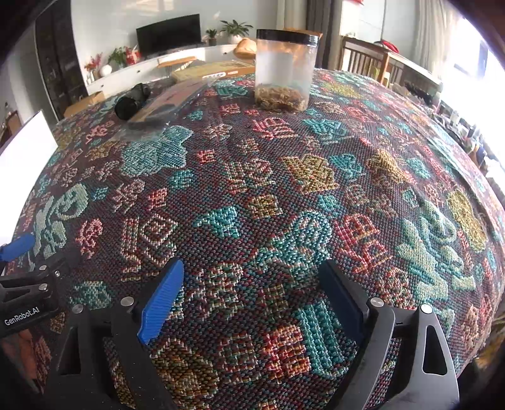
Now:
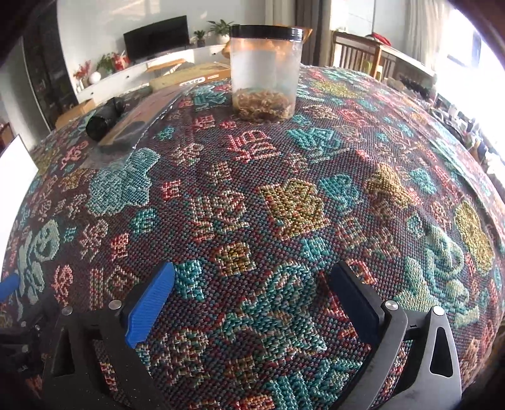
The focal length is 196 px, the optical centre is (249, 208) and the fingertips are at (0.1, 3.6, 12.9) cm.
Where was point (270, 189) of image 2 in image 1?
[290, 159]
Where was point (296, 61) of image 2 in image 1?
[311, 64]
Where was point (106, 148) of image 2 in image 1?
[136, 125]
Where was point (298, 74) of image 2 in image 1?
[311, 75]
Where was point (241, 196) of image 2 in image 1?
[267, 163]
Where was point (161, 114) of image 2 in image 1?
[190, 100]
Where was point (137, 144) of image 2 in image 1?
[170, 122]
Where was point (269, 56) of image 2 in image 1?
[287, 58]
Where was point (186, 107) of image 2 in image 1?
[211, 96]
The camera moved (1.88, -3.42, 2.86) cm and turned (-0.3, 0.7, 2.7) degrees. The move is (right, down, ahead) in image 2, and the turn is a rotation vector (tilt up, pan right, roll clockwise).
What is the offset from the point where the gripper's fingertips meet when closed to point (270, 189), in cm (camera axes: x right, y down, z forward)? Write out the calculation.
Same point in image 1: (290, 159)
Lens distortion: small
With the camera's turn undone = (290, 159) rotated by (0.3, -0.7, -2.7) degrees = (285, 156)
Disparity in y = 156 - 189 = -33 px
Pixels from centre = 156 - 208 = -52 px
Depth = (focal length * move down - pixels from centre * move ahead) / disparity = (196 * (-3.42) - (-52) * 2.86) / (-33) = (-670.32 - (-148.72)) / (-33) = -521.6 / (-33) = 15.8 cm
Right of the camera = (x - centre x) * depth / focal length = (270 - 249) * 15.8 / 196 = 1.7 cm
Down from the camera = (y - centre y) * depth / focal length = (189 - 208) * 15.8 / 196 = -1.5 cm
Offset = (right, down, depth) - fingertips = (1.7, -1.5, 15.8) - (0.1, 3.6, 12.9) = (1.6, -5.1, 2.9) cm
Is that point where the fingertips would close? no
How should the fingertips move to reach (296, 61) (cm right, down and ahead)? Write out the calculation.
Same point in image 1: (311, 64)
Lens distortion: too large to triangulate
Depth ≈ 16.5 cm
Right of the camera ≈ 5.2 cm
Down from the camera ≈ -16.2 cm
Offset = (right, down, depth) - fingertips = (5.2, -16.2, 16.5) - (0.1, 3.6, 12.9) = (5.1, -19.8, 3.6) cm
Is that point where the fingertips would close? no
